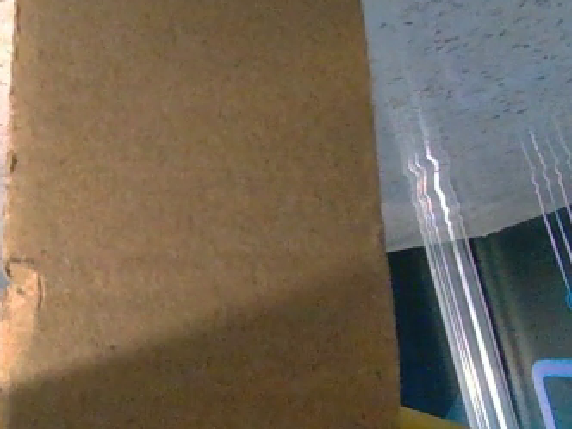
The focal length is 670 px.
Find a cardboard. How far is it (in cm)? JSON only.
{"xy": [198, 390], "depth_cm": 6.6}
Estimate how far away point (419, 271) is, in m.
0.812
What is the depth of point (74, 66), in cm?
7.3
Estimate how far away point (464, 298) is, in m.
0.783
